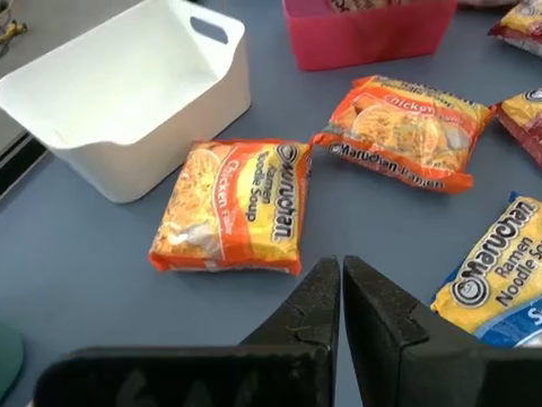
**Compute the x-y correction (gripper frame, no approach) needed to point the gripper at the white bin at pixel (123, 84). Give it in millimeters.**
left 205 mm, up 46 mm

**How much farther forward along the approach axis is the white bin at pixel (123, 84) than the fingertips, in millimeters?**
roughly 307 mm

**Is the orange packet at pixel (234, 208) within a radius of 100 mm around the gripper fingertips?**
no

